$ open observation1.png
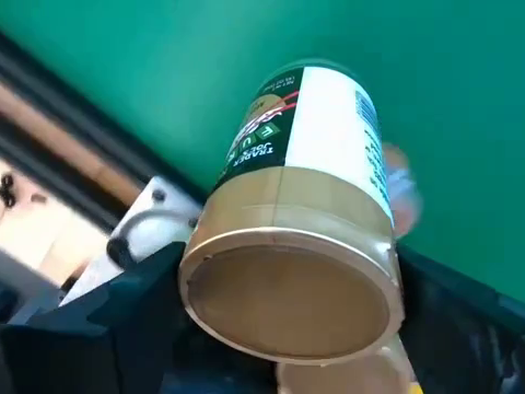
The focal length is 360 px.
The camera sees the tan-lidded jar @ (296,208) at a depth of 76mm.
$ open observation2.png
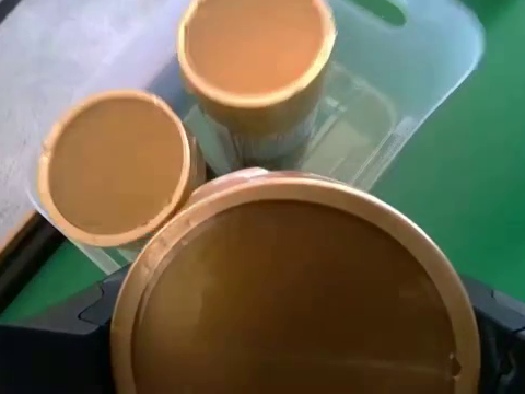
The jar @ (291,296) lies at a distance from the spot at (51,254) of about 224mm.
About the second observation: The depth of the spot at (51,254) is 231mm.
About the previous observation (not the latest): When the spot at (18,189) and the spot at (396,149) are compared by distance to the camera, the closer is the spot at (396,149).
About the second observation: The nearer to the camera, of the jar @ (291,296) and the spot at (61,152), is the jar @ (291,296).
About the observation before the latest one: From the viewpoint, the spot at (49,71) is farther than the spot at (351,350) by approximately 126mm.
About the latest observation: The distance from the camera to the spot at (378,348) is 66mm.
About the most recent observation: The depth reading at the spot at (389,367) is 66mm.
